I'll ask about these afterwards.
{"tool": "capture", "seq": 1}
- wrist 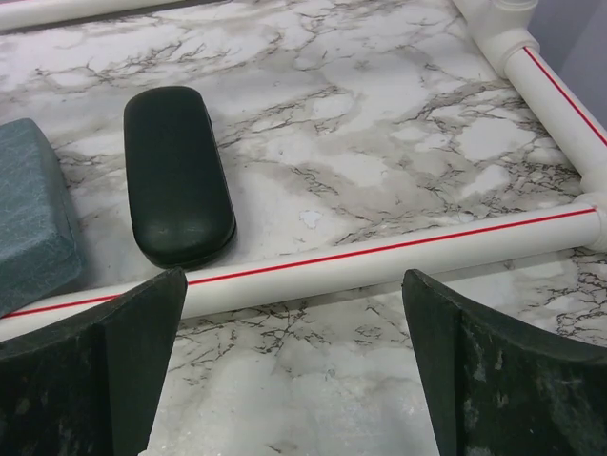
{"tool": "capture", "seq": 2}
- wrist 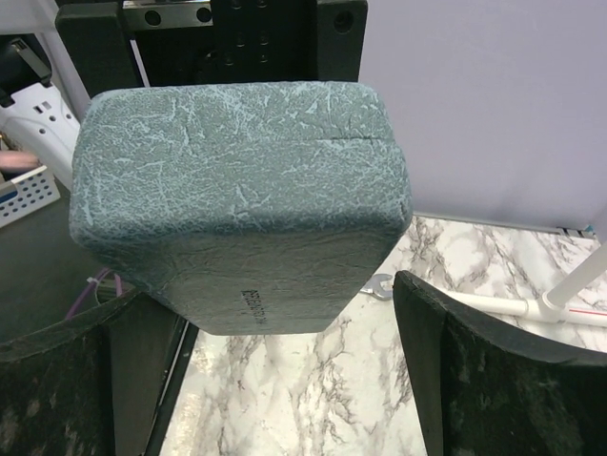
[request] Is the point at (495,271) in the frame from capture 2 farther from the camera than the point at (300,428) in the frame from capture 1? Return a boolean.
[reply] true
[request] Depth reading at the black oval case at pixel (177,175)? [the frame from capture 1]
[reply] 24 centimeters
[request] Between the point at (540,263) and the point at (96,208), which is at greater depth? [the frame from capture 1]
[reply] the point at (96,208)
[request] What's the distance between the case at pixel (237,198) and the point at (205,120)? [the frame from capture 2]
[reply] 2 centimeters
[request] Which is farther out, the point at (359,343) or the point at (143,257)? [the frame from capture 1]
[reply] the point at (143,257)
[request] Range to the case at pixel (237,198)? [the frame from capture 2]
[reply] 6 centimeters
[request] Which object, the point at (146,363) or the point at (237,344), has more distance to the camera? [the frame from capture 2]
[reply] the point at (237,344)
